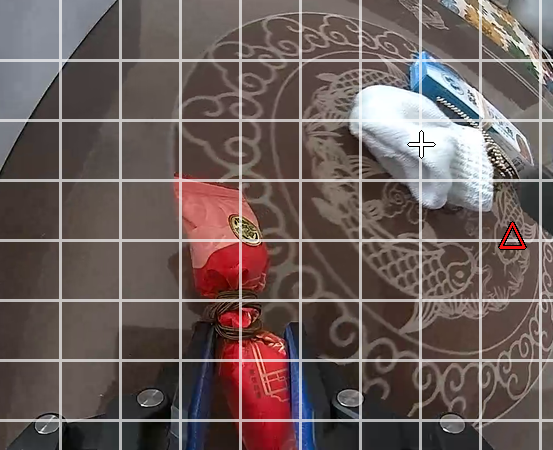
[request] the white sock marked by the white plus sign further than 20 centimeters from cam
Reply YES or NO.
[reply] NO
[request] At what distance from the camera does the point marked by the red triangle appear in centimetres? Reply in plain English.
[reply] The z-distance from the camera to the point marked by the red triangle is 23.4 centimeters.
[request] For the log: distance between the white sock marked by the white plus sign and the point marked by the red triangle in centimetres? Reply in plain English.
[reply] The white sock marked by the white plus sign and the point marked by the red triangle are 14.8 centimeters apart.
